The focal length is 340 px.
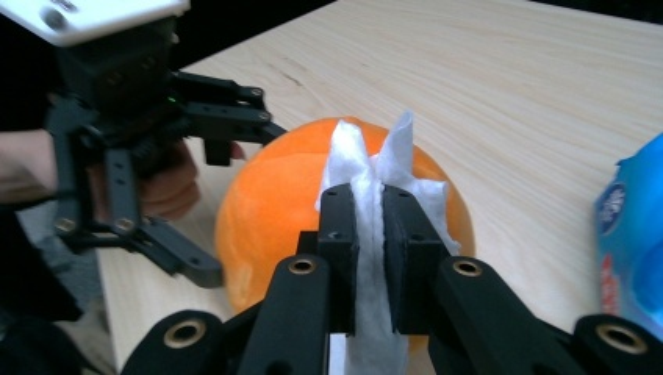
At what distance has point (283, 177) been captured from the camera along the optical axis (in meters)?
0.128

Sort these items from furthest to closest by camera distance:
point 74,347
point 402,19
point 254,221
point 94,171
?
point 402,19
point 74,347
point 94,171
point 254,221

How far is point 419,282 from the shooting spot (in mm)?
74

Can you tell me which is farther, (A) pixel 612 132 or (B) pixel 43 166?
(A) pixel 612 132

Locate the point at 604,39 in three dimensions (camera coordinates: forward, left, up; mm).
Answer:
(371, -301, 163)

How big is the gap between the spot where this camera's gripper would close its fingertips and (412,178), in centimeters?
2.1

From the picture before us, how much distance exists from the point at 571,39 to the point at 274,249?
1.441 ft

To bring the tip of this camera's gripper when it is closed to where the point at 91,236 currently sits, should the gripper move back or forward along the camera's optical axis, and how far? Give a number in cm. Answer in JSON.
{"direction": "forward", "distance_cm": 3.3}

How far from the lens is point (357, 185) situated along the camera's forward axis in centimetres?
10.3

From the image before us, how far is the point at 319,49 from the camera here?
0.482 meters

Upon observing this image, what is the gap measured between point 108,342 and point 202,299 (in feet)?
0.547

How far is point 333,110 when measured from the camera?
37.1 cm

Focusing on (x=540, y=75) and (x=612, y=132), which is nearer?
(x=612, y=132)

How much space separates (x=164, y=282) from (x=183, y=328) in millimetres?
229

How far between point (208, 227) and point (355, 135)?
208 mm

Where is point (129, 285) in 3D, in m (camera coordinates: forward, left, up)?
(0.261, 0.156, -0.076)

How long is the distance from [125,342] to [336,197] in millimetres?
219

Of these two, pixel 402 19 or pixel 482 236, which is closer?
pixel 482 236

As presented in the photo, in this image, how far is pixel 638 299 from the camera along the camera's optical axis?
0.144m

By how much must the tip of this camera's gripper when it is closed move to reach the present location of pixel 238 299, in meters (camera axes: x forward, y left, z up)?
(0.015, 0.044, -0.035)

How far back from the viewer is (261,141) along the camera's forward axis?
208 millimetres

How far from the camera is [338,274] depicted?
0.074m

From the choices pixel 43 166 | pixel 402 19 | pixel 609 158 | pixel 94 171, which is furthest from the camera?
pixel 402 19

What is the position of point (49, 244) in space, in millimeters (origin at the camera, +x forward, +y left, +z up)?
(1276, 1067, -217)

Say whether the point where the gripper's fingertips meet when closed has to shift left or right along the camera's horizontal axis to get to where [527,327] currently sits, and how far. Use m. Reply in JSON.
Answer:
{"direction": "right", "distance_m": 0.021}

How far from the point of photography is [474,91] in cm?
35.0

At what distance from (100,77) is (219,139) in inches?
2.69
